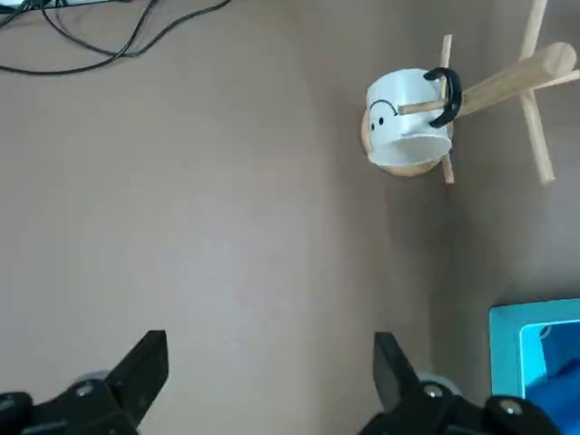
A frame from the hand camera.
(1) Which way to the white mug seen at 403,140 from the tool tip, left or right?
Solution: right
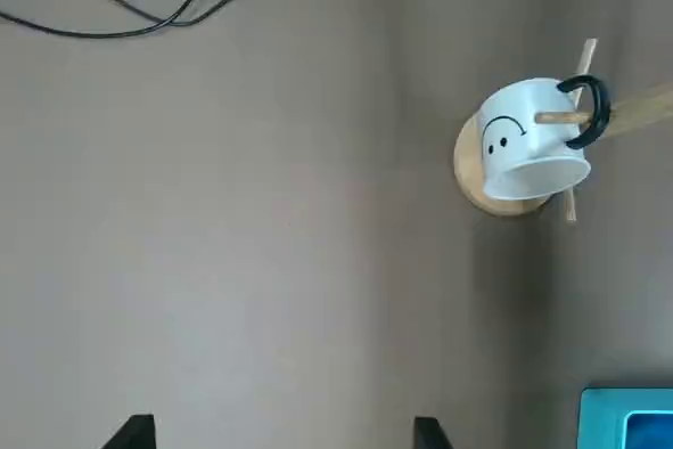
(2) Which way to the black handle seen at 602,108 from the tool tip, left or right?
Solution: right
